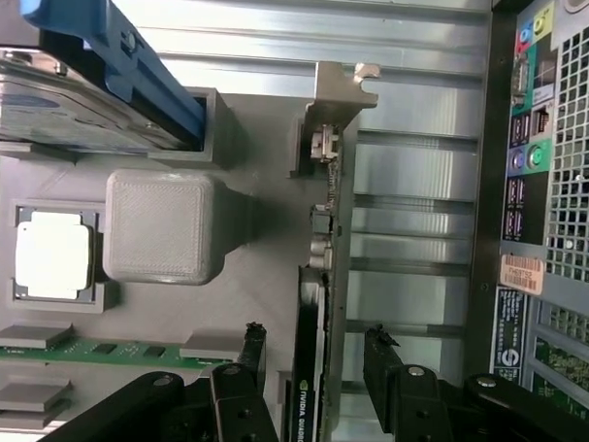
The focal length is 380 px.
estimated depth of the spot at pixel (351,434): 245 mm
less depth (the gpu at (322,276) vs the spot at pixel (335,87)): the spot at pixel (335,87)
measured depth of the spot at pixel (386,92): 239 mm
proximity winner the spot at pixel (108,290) vs the spot at pixel (557,302): the spot at pixel (557,302)
the spot at pixel (138,255) depth estimate: 94 mm
the spot at pixel (246,272) distance from the gpu at (322,276): 84 mm
Euclidean the spot at pixel (335,87)–the spot at pixel (386,92): 139 mm
